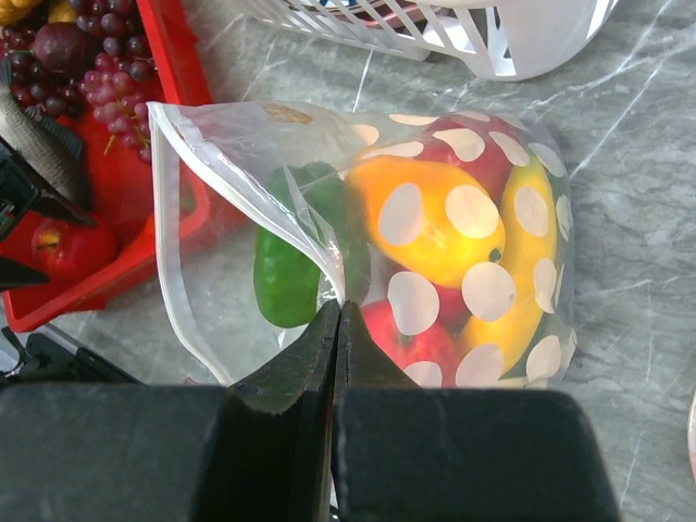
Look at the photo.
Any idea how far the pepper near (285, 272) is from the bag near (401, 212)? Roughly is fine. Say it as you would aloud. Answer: Seven centimetres
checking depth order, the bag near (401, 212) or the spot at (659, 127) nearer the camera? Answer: The bag near (401, 212)
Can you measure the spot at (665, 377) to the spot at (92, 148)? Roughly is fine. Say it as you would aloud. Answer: Sixty-one centimetres
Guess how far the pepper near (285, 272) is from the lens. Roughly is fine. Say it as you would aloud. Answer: Twenty-two centimetres
